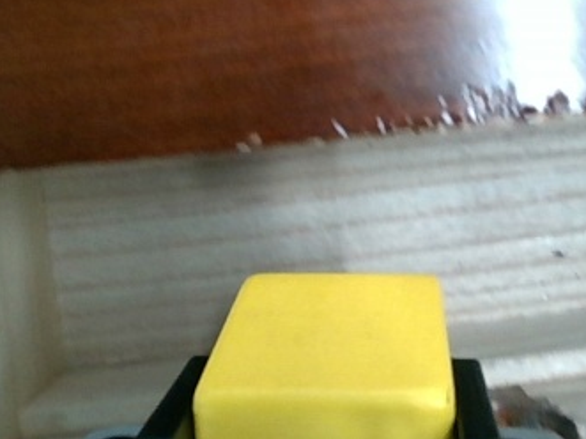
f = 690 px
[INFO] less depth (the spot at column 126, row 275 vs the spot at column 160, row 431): The spot at column 160, row 431.
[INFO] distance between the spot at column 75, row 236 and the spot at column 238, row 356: 6 inches.
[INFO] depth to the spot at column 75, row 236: 11 inches.
